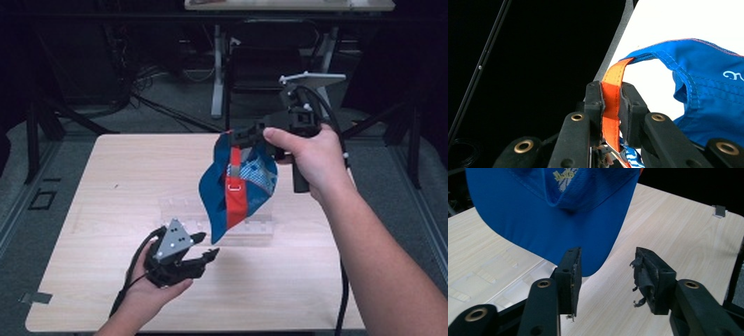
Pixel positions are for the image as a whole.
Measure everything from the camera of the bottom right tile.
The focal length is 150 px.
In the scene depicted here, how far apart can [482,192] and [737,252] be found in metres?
0.427

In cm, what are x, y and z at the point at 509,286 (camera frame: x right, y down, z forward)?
(-14.9, 5.9, 26.0)

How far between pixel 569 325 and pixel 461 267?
0.807ft

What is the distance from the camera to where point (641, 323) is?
0.715 feet

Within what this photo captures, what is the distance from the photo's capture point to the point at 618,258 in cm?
29.6

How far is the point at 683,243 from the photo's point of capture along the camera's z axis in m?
0.318

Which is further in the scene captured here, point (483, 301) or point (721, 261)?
point (721, 261)

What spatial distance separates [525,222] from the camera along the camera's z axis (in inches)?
6.80

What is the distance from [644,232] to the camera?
343 mm

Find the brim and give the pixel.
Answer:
(552, 233)

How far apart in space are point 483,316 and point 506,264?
211mm

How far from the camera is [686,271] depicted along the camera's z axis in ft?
0.894

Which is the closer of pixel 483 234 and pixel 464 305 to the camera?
pixel 464 305

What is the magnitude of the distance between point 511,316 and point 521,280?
227 mm

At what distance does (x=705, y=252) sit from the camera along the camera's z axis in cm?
30.0

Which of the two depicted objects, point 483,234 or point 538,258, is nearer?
point 538,258

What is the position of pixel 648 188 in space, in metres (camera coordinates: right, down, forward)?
(0.165, -0.199, 0.474)

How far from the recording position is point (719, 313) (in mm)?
53
